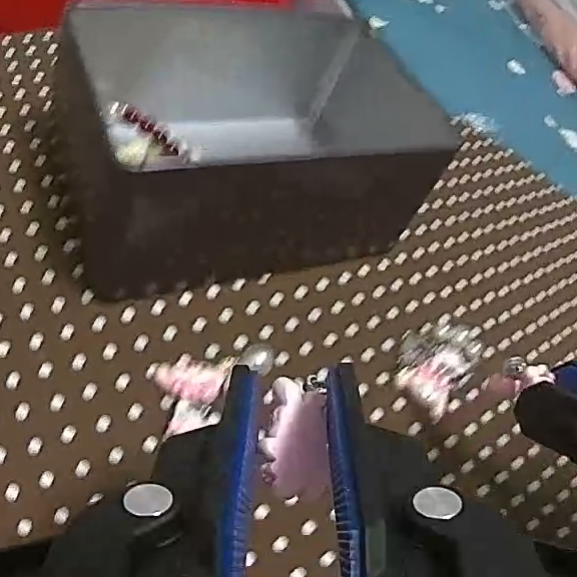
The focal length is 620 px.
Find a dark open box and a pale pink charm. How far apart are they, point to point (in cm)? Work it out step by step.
Dark open box: at (255, 169), depth ~ 19.7 cm
Pale pink charm: at (296, 440), depth ~ 12.6 cm
Difference in the image plane ~ 6.4 cm
Depth difference = 19.7 - 12.6 = 7.1 cm
Distance = sqrt(difference in the image plane**2 + depth difference**2) = sqrt(6.4**2 + 7.1**2) = 9.6 cm
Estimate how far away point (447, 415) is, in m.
0.24
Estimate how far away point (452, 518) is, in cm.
7.6
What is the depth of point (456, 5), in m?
1.42
